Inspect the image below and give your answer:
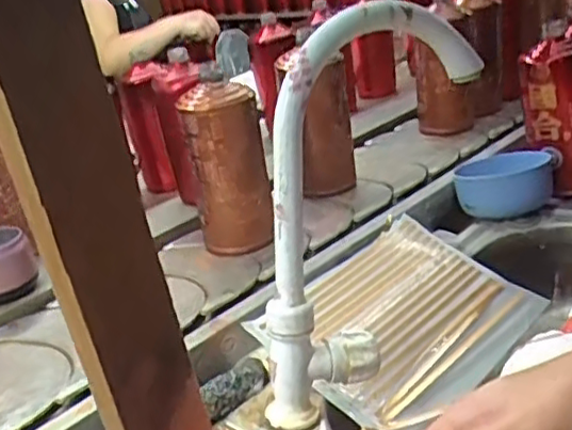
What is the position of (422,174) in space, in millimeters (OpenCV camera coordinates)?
(165, -49, 844)

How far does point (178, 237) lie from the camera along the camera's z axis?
78.0 cm

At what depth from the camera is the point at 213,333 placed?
23.18 inches

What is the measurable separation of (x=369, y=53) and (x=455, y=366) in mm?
554

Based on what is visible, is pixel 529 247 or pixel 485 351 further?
pixel 529 247

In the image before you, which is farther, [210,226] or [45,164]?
[210,226]

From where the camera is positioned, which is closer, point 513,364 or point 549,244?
point 513,364

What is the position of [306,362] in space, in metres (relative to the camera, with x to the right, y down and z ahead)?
(0.015, 0.106, 0.503)

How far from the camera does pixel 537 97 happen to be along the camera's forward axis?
69.2 centimetres

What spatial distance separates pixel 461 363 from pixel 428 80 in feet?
1.176

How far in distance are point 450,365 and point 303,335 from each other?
0.193 metres

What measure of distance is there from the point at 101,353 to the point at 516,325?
19.74 inches

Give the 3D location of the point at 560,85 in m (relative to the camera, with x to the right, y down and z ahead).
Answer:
(0.258, -0.121, 0.656)

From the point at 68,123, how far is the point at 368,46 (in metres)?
0.803

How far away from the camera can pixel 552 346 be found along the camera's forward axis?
55.2 centimetres

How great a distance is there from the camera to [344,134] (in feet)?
2.641

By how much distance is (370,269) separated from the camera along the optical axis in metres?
0.642

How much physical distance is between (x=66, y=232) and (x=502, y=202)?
1.922ft

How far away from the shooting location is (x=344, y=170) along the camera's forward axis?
2.763 feet

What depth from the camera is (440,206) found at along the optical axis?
0.763m

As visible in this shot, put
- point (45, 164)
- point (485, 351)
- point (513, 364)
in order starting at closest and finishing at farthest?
point (45, 164)
point (513, 364)
point (485, 351)

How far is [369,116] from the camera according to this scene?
1042mm

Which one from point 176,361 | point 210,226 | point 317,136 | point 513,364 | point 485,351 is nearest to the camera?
point 176,361
